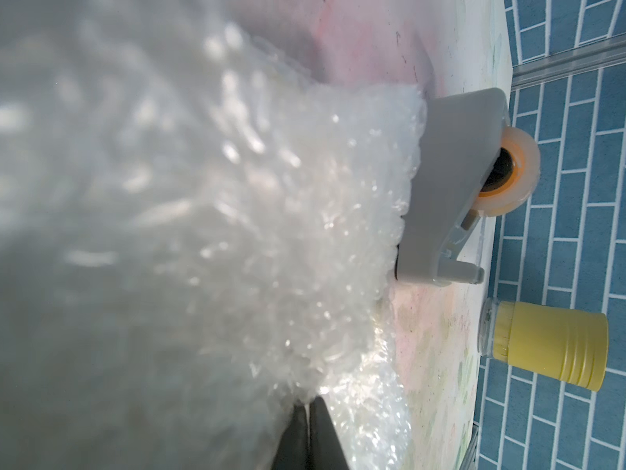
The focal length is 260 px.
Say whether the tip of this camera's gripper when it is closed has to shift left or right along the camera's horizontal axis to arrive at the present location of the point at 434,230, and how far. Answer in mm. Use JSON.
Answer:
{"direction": "right", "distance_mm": 76}

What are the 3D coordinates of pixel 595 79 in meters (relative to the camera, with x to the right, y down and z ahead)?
(0.537, -0.276, 0.514)

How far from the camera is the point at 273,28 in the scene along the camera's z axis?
0.083 m

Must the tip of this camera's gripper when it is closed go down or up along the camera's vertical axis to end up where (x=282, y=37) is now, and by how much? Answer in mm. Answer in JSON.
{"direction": "up", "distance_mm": 112}

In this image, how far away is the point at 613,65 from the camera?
1.642 ft

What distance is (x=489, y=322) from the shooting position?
1.548ft

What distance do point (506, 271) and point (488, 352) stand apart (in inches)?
7.94

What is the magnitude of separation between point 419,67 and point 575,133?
0.585m

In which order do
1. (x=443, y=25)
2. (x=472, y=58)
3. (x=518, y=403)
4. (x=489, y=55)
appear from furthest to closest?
(x=518, y=403)
(x=489, y=55)
(x=472, y=58)
(x=443, y=25)

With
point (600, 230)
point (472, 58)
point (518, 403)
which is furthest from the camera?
point (518, 403)

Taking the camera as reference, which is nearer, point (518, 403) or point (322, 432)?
point (322, 432)

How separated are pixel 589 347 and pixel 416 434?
1.200 feet

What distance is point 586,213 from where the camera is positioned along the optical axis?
0.516m

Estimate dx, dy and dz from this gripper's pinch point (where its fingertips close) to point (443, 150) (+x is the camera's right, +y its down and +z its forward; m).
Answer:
(0.082, -0.102, 0.072)

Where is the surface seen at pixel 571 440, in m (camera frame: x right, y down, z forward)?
(0.511, 0.379, 0.510)

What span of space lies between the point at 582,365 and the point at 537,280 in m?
0.190

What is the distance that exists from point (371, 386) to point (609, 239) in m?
0.645

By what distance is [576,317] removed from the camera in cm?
43.3

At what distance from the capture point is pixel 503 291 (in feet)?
1.945

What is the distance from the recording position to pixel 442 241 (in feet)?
0.532

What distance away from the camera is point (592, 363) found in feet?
1.317

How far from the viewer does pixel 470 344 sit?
0.407m

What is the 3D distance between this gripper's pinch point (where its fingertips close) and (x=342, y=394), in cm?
2.3

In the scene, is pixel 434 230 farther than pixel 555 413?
No

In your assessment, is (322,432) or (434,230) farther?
(434,230)

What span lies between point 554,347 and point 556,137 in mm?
392

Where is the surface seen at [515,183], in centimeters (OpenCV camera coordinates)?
(12.2, -2.9, 16.0)
